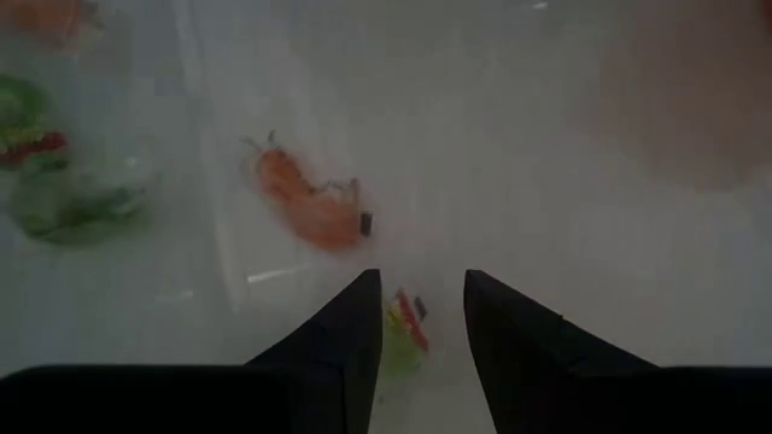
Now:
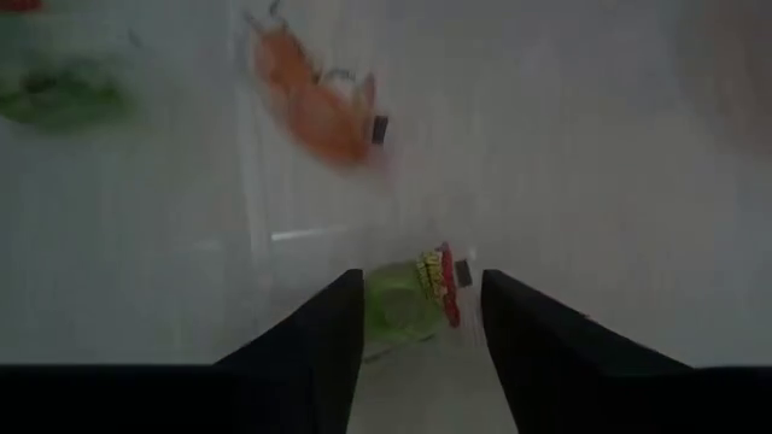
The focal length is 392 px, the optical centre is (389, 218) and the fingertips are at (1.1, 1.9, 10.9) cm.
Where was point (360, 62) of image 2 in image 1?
[348, 170]
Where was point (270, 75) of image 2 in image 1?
[271, 186]
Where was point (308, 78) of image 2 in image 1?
[304, 190]
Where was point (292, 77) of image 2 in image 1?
[290, 189]
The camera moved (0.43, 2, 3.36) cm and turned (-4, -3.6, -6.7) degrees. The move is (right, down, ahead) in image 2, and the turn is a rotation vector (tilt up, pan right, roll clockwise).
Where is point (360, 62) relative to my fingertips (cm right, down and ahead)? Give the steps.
Same point in image 1: (348, 170)
Lens distortion: small
Corrected for the turn = (348, 170) rotated by (4, 3.6, 6.7) degrees = (380, 139)
Disparity in y = 139 − 62 = 77 px
Pixels from centre = 139 − 218 = -79 px
Depth = (focal length × move down − pixels from centre × move ahead) / disparity = (392 × 2 − (-79) × 3.36) / 77 = (784 − (-265.44)) / 77 = 1049.44 / 77 = 13.6 cm
Right of the camera = (x − centre x) × depth / focal length = (360 − 389) × 13.6 / 392 = -1.0 cm
Down from the camera = (y − centre y) × depth / focal length = (62 − 218) × 13.6 / 392 = -5.4 cm
From the fingertips = (right, down, depth) − fingertips = (-1.0, -5.4, 13.6) − (1.1, 1.9, 10.9) = (-2.1, -7.3, 2.7) cm
Between the fingers? no
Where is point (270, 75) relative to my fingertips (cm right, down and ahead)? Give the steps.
Same point in image 1: (271, 186)
Lens distortion: small
Corrected for the turn = (271, 186) rotated by (4, 3.6, 6.7) degrees = (302, 147)
Disparity in y = 147 − 75 = 72 px
Pixels from centre = 147 − 218 = -71 px
Depth = (focal length × move down − pixels from centre × move ahead) / disparity = (392 × 2 − (-71) × 3.36) / 72 = (784 − (-238.56)) / 72 = 1022.56 / 72 = 14.2 cm
Right of the camera = (x − centre x) × depth / focal length = (270 − 389) × 14.2 / 392 = -4.3 cm
Down from the camera = (y − centre y) × depth / focal length = (75 − 218) × 14.2 / 392 = -5.2 cm
From the fingertips = (right, down, depth) − fingertips = (-4.3, -5.2, 14.2) − (1.1, 1.9, 10.9) = (-5.4, -7.1, 3.3) cm
Between the fingers? no
